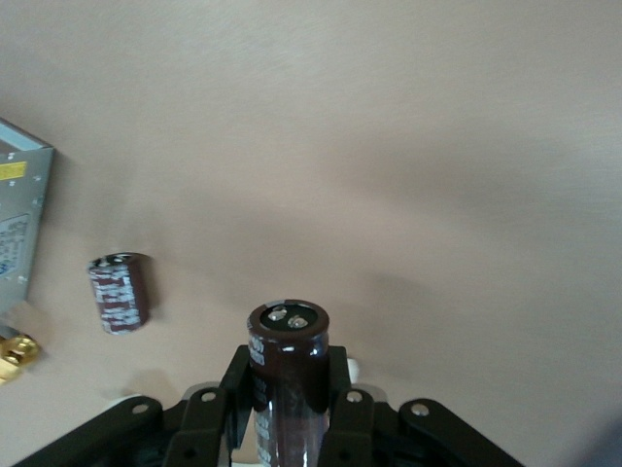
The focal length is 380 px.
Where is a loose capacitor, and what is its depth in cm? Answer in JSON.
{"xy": [120, 293], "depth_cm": 23.3}
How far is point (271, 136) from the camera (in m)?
0.209
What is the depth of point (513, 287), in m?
0.211
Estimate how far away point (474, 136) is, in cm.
19.0
